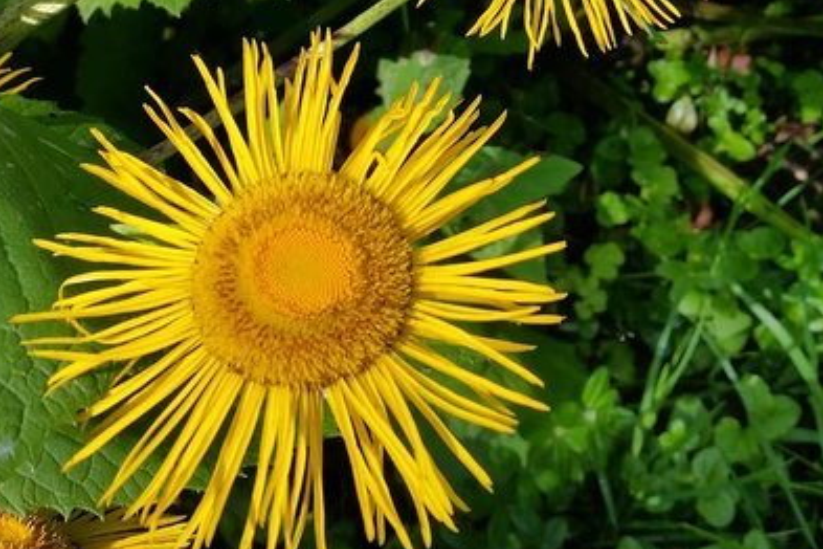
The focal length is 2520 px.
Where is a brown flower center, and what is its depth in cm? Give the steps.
Pixel: (302, 281)
Edge pixels: (199, 334), (401, 229)
Span in the image = sqrt((401 - 199)**2 + (334 - 229)**2) = 228 px
Physical span ~ 3.1 cm
Distance = focal length * physical span / span in the image = 2520 * 3.1 / 228 = 34.3 cm
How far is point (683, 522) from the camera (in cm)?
49.0
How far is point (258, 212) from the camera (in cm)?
35.5
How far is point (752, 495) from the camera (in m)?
0.50
